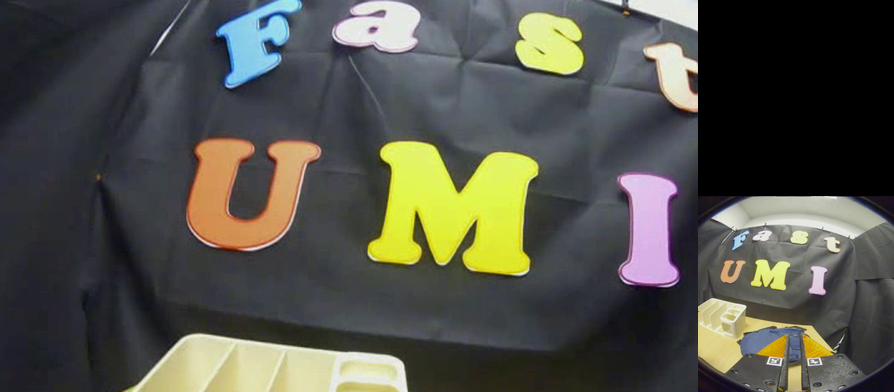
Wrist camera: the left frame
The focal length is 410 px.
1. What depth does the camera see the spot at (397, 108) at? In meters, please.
0.887
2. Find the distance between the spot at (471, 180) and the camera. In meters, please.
0.814
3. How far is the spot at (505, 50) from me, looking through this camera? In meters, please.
0.879
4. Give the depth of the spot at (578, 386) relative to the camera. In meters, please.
0.634
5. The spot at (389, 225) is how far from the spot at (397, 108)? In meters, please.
0.309
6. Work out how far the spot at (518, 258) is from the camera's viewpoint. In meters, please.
0.747
